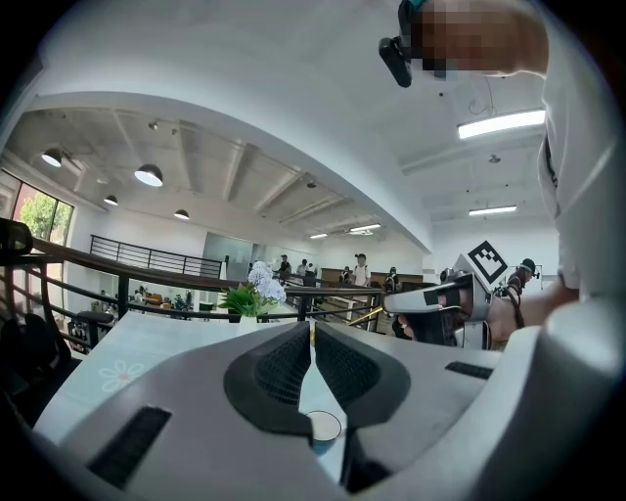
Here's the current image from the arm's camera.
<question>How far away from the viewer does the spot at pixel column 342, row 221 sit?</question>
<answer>The spot at pixel column 342, row 221 sits 5.23 m from the camera.</answer>
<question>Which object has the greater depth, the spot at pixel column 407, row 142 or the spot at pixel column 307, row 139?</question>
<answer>As for the spot at pixel column 407, row 142 and the spot at pixel column 307, row 139, the farther away is the spot at pixel column 407, row 142.</answer>
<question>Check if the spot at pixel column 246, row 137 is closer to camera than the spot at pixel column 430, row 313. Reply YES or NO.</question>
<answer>NO</answer>
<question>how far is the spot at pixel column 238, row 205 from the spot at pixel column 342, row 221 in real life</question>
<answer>The segment joining the spot at pixel column 342, row 221 and the spot at pixel column 238, row 205 has a length of 4.18 m.</answer>
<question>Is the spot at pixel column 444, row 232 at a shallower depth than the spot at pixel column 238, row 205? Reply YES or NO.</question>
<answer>YES</answer>
